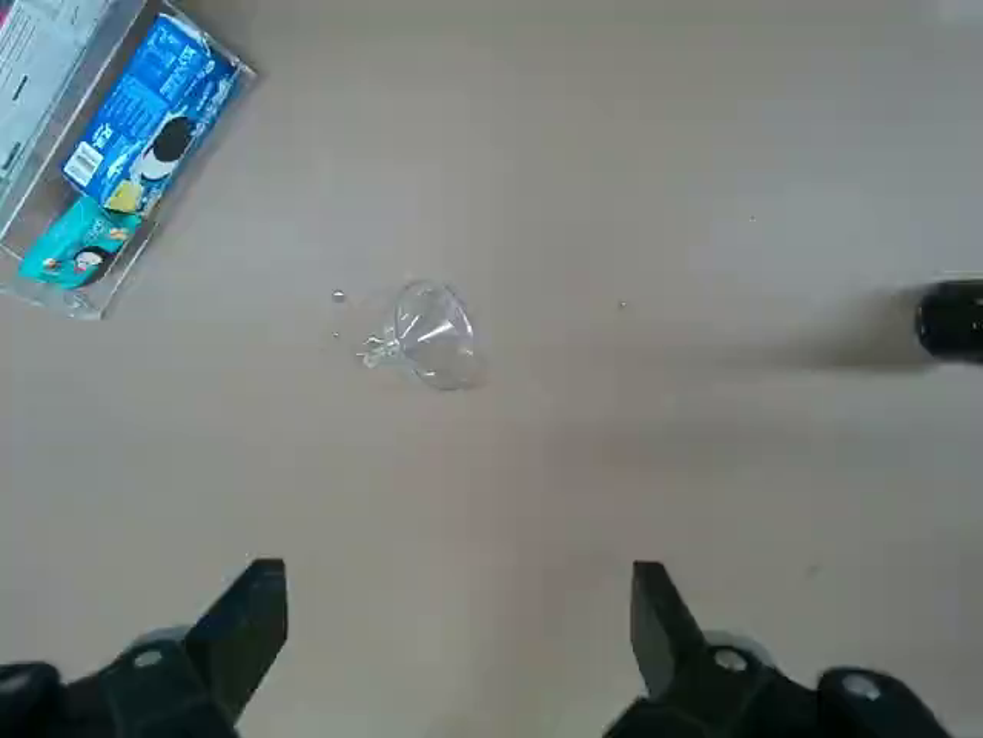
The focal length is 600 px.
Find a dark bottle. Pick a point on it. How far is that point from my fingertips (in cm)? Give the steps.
Where the fingertips would meet: at (462, 571), depth: about 15.6 cm
Dark bottle: at (949, 308), depth: about 58.8 cm
Forward = object depth - fingertip depth = 58.8 - 15.6 = 43.2 cm
Right of the fingertips: about 46.2 cm
Down from the fingertips: about -12.0 cm
Total distance = sqrt(forward^2 + right^2 + down^2) = sqrt(43.2^2 + 46.2^2 + (-12.0)^2) = 64.4 cm
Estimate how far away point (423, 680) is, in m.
0.70
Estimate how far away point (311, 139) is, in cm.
61.0
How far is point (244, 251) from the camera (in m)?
0.63
